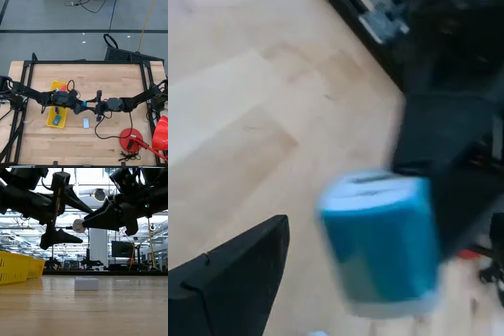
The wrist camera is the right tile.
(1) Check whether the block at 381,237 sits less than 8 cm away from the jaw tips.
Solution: Yes
